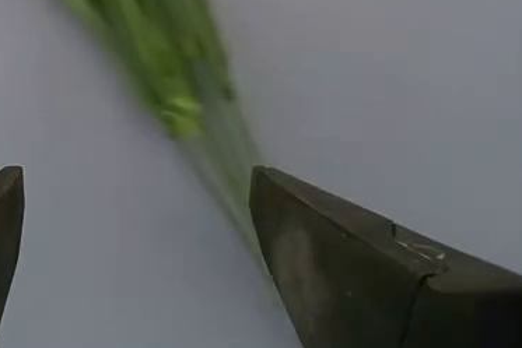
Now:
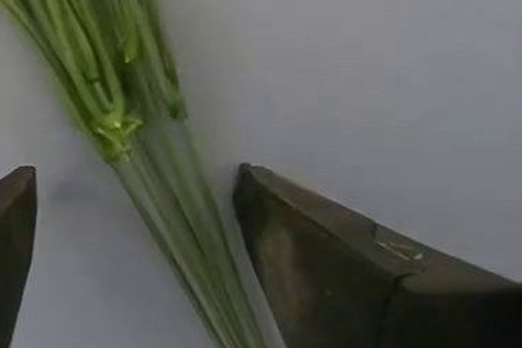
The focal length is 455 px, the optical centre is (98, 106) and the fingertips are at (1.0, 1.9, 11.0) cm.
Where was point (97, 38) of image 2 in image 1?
[159, 32]
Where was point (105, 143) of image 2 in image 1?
[173, 122]
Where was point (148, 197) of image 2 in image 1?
[215, 176]
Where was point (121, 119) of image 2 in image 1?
[184, 100]
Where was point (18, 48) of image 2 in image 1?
[91, 50]
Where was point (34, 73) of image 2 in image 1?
[105, 71]
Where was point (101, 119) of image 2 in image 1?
[167, 100]
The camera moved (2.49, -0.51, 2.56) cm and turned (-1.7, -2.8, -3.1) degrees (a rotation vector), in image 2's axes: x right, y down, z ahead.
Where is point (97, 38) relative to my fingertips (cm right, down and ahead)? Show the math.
In image 1: (159, 32)
Lens distortion: small
Without the rotation = (159, 32) rotated by (1.7, 2.8, 3.1) degrees = (187, 21)
Shift in x = 187 − 97 = 90 px
Pixels from centre = 187 − 98 = 89 px
Depth = (focal length × move right − pixels from centre × move ahead) ÷ shift = (455 × 2.49 − 89 × 2.56) ÷ 90 = (1132.95 − 227.84) ÷ 90 = 905.11 ÷ 90 = 10.1 cm
Right of the camera = (x − centre x) × depth ÷ focal length = (97 − 98) × 10.1 ÷ 455 = 0.0 cm
Down from the camera = (y − centre y) × depth ÷ focal length = (38 − 106) × 10.1 ÷ 455 = -1.5 cm
Offset = (right, down, depth) − fingertips = (0.0, -1.5, 10.1) − (1.0, 1.9, 11.0) = (-1.0, -3.4, -0.9) cm
Between the fingers? no
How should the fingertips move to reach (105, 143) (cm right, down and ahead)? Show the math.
In image 1: (173, 122)
Lens distortion: small
Without the rotation = (173, 122) rotated by (1.7, 2.8, 3.1) degrees = (195, 113)
Shift in x = 195 − 105 = 90 px
Pixels from centre = 195 − 98 = 97 px
Depth = (focal length × move right − pixels from centre × move ahead) ÷ shift = (455 × 2.49 − 97 × 2.56) ÷ 90 = (1132.95 − 248.32) ÷ 90 = 884.63 ÷ 90 = 9.8 cm
Right of the camera = (x − centre x) × depth ÷ focal length = (105 − 98) × 9.8 ÷ 455 = 0.2 cm
Down from the camera = (y − centre y) × depth ÷ focal length = (143 − 106) × 9.8 ÷ 455 = 0.8 cm
Offset = (right, down, depth) − fingertips = (0.2, 0.8, 9.8) − (1.0, 1.9, 11.0) = (-0.8, -1.1, -1.2) cm
Between the fingers? maybe
